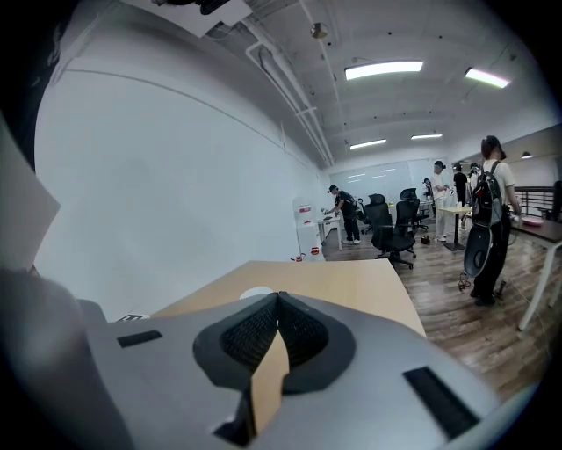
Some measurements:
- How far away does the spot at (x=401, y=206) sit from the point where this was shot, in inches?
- Depth: 61.3 inches.
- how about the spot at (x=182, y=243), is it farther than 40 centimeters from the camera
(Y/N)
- Y
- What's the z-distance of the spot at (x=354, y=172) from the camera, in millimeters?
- That's 4087 millimeters.
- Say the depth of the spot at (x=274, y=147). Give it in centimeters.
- It's 165.0 centimeters away.
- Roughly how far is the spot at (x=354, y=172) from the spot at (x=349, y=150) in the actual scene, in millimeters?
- ~792 millimeters
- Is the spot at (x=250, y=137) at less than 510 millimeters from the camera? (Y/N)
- N
